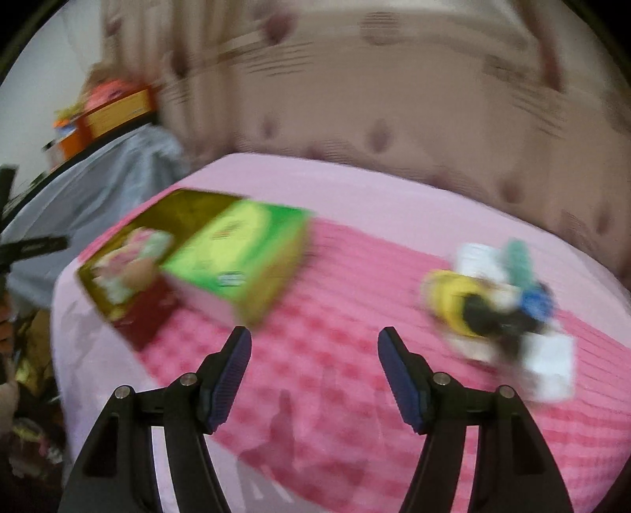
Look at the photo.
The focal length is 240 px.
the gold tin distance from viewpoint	20 cm
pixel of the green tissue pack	240,253
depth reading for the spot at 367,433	14 cm
